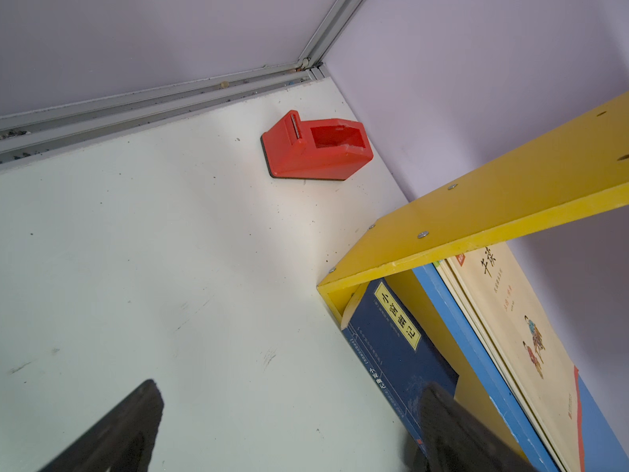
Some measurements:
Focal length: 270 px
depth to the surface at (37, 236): 19.0 centimeters
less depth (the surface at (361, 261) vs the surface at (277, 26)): the surface at (361, 261)
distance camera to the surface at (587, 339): 55.0 centimeters
